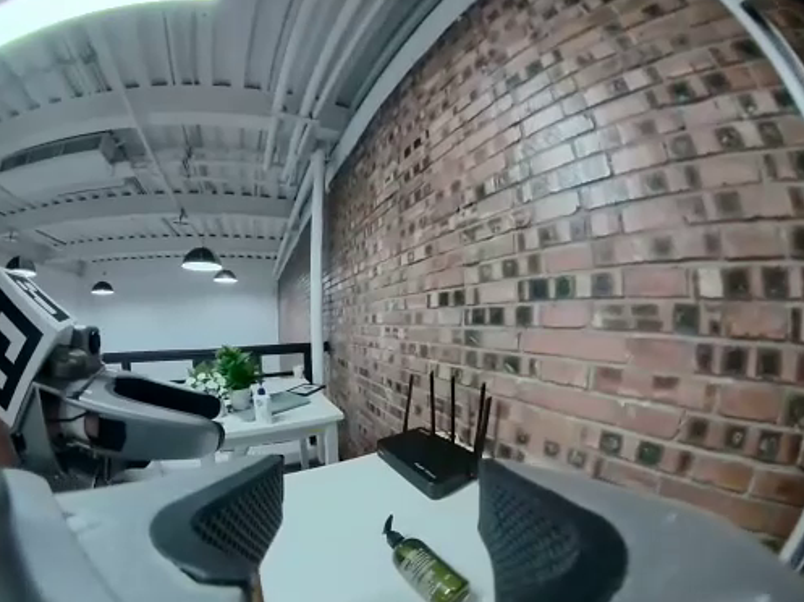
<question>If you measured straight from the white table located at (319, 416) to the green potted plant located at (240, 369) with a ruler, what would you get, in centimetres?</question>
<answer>39.6</answer>
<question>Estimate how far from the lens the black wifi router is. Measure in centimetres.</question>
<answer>51.9</answer>
